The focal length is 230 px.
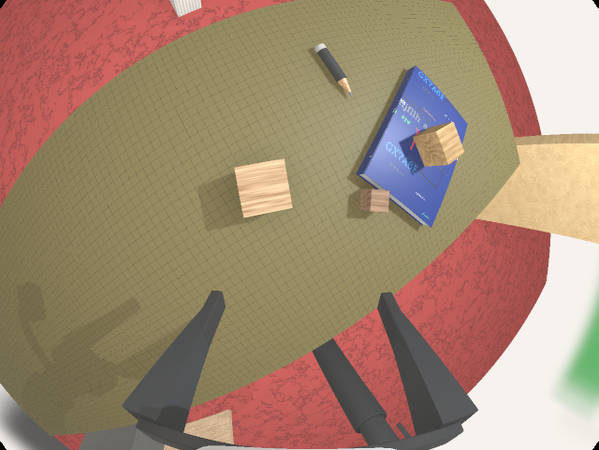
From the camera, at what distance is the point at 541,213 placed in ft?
2.847

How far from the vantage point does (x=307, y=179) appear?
0.287 m

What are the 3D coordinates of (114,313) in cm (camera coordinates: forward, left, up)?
(24.2, 27.0, -12.9)

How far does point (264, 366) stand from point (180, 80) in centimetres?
42.7

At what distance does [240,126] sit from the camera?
0.838ft

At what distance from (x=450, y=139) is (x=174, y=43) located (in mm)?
403

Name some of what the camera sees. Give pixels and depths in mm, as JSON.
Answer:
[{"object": "marker", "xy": [333, 67], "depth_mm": 257}, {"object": "book", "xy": [401, 153], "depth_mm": 293}, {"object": "block", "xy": [263, 187], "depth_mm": 225}]

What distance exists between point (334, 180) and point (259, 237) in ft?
0.400

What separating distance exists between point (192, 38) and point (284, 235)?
0.304m

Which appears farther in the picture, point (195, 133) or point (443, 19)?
point (443, 19)

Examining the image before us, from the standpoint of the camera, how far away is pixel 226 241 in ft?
0.894

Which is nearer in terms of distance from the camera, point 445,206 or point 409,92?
point 409,92

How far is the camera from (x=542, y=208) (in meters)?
0.850

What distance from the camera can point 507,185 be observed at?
1.063m

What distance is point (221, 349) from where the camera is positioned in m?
0.291

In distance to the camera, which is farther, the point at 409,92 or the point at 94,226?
the point at 409,92

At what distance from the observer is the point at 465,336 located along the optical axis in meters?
1.933

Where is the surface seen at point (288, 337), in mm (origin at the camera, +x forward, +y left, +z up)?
(315, 16, -168)
